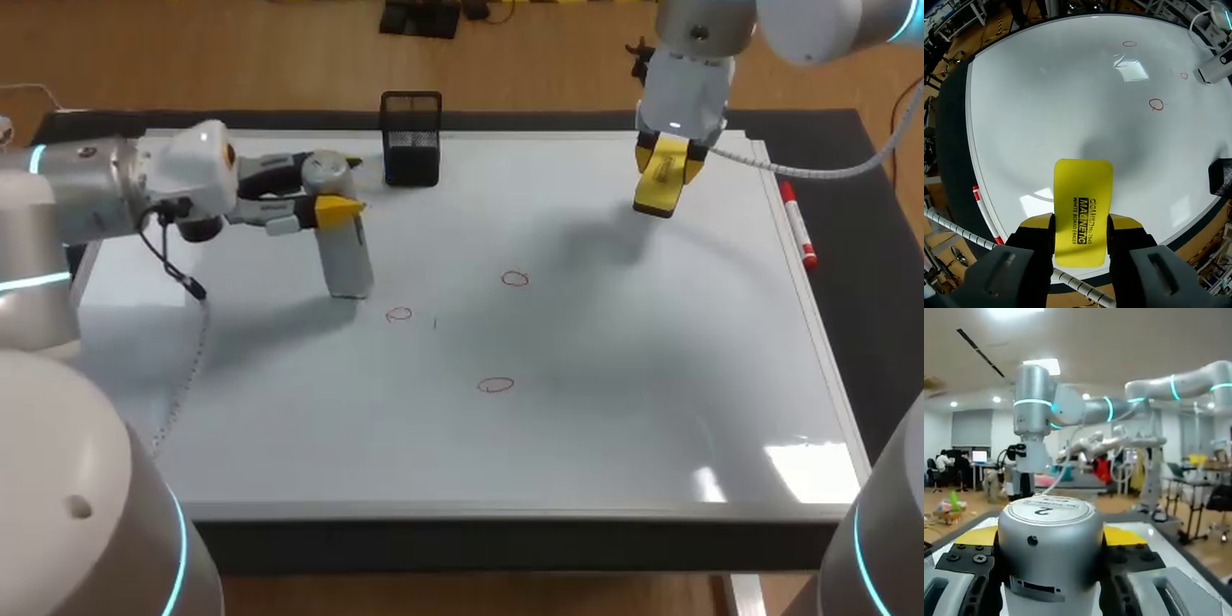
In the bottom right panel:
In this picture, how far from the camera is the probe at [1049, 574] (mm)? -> 74 mm
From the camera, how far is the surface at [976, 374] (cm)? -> 302.3 cm
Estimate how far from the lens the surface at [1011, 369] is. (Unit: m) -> 3.072 m
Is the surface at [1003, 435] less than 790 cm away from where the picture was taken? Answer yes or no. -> yes
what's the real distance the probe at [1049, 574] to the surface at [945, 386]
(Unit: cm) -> 472.4 cm
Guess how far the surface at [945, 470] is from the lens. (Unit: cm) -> 430.2 cm
